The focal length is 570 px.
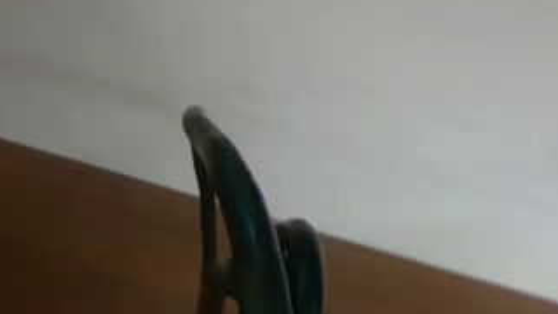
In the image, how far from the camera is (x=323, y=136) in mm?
626

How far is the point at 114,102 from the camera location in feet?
2.307

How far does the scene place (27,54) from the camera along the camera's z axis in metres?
0.708

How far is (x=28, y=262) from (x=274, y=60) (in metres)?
0.348

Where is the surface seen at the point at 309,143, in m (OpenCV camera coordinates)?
(0.035, -0.014, 0.636)

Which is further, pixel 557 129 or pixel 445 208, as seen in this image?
pixel 445 208

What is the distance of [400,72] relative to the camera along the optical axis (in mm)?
554

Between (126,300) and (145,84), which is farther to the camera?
(145,84)

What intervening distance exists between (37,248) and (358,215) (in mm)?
369

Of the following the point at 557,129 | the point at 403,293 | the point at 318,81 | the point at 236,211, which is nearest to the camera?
the point at 236,211

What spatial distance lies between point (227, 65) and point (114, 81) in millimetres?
155

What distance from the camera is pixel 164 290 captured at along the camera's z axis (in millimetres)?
611

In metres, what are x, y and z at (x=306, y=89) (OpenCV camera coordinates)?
(0.029, -0.071, 0.602)

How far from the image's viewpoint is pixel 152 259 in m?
0.647

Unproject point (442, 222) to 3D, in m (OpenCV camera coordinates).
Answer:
(0.185, 0.074, 0.632)

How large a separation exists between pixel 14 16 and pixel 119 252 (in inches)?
12.00

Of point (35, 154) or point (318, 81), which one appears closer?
point (318, 81)

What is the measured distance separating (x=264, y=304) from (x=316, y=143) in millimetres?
562

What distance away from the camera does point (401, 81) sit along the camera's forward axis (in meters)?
0.558

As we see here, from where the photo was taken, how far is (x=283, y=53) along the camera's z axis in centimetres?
58.7

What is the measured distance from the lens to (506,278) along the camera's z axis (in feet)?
2.110

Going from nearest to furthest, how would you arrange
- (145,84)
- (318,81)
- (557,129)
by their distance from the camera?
1. (557,129)
2. (318,81)
3. (145,84)

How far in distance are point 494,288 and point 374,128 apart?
0.242 metres
